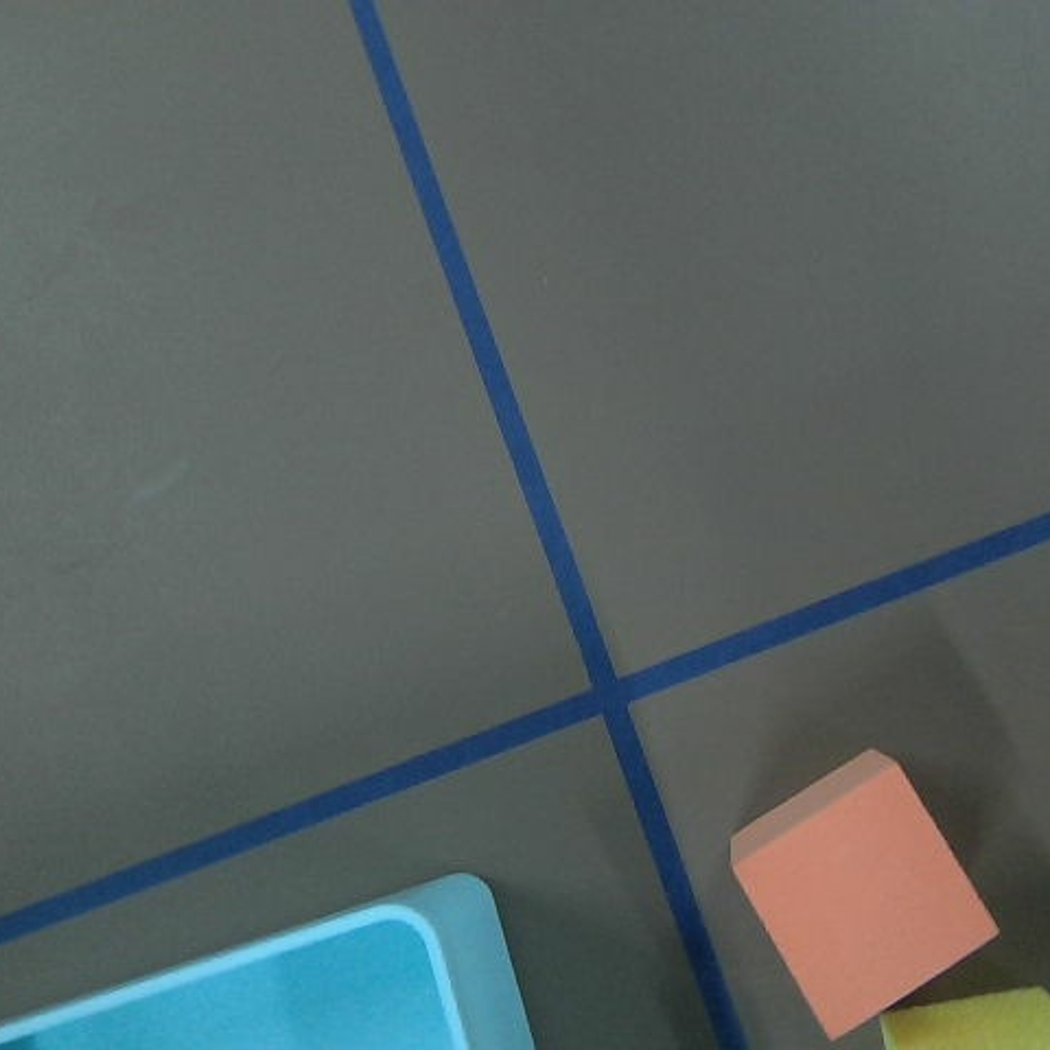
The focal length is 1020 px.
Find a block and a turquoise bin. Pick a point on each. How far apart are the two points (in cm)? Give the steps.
Block: at (860, 895), depth ≈ 32.5 cm
Turquoise bin: at (410, 972), depth ≈ 38.5 cm
Gap across the image ≈ 16.7 cm
Depth gap = 38.5 − 32.5 = 6.0 cm
Straight-line distance = √(gap across the image² + depth gap²) = √(16.7² + 6.0²) = 17.7 cm
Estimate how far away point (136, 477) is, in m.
0.417
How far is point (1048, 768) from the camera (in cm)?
38.4
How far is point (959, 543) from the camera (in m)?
0.397
